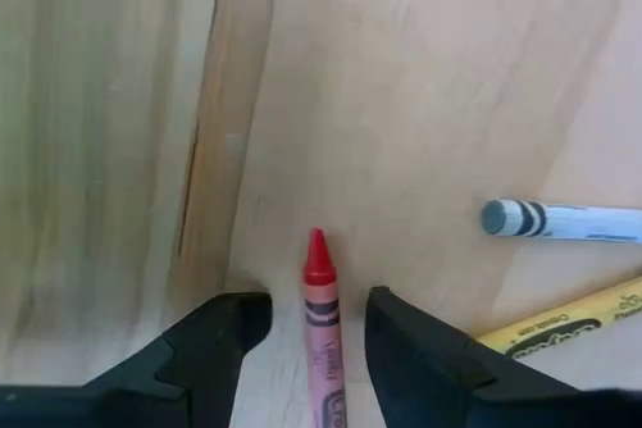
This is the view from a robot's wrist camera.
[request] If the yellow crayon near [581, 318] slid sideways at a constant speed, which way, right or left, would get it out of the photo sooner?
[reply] Right.
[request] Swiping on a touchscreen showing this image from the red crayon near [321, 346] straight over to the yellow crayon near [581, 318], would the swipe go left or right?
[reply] Right.
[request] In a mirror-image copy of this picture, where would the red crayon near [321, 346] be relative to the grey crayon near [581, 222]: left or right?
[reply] Right.
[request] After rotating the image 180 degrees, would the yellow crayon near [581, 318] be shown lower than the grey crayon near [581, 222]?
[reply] No.
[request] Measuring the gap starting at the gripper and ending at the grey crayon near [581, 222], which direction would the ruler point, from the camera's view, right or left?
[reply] Right.
